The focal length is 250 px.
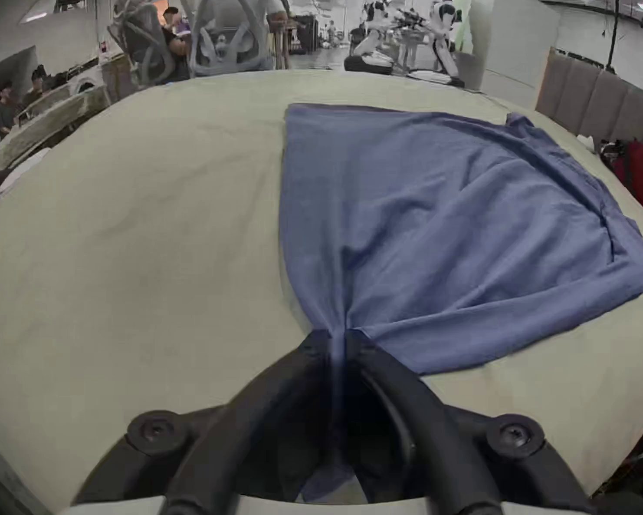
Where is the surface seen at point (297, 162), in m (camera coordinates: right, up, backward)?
(-0.025, 0.098, -0.243)

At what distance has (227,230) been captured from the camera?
0.181 metres

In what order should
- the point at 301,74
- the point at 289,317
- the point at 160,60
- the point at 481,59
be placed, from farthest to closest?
the point at 481,59, the point at 160,60, the point at 301,74, the point at 289,317

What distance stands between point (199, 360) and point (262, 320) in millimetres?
42

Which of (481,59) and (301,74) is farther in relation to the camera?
(481,59)

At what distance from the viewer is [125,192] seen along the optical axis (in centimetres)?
21.8

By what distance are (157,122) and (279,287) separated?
0.481 meters

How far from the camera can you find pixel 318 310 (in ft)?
0.440

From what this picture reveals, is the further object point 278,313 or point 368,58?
point 368,58

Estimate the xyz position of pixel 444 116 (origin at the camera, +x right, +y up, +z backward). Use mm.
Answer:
(227, 255, -365)

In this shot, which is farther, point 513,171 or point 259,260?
point 513,171

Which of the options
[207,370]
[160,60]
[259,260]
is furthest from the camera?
[160,60]

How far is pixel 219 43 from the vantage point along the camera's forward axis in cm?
85.8

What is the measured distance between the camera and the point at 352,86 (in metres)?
0.554

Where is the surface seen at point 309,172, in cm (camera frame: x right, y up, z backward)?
(-1.2, 8.3, -23.1)

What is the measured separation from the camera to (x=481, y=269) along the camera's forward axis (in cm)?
15.3

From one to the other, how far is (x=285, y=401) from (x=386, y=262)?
113 millimetres

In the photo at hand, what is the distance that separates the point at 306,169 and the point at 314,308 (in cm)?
15.3

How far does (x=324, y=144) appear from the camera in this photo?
272mm

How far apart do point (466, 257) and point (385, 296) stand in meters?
0.075

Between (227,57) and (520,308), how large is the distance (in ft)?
4.752

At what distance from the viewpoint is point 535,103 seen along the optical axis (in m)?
1.967

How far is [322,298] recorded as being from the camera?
13.8 centimetres
